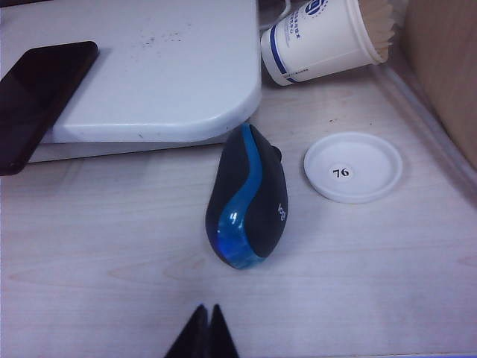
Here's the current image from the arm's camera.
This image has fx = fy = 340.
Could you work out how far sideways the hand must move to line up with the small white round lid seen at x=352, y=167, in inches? right by 3.4 inches
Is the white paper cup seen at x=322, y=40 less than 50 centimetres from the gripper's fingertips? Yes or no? yes
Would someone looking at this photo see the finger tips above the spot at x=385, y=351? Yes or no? yes
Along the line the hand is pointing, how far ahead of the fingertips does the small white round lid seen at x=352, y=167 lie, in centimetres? 15.8 centimetres
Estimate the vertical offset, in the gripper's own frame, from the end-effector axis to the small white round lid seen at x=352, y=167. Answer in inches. down by 1.7 inches
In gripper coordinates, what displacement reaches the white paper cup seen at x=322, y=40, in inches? right by 2.6 inches, up by 1.3 inches, forward by 8.9 inches
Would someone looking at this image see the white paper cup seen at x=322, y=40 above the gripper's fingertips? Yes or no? yes
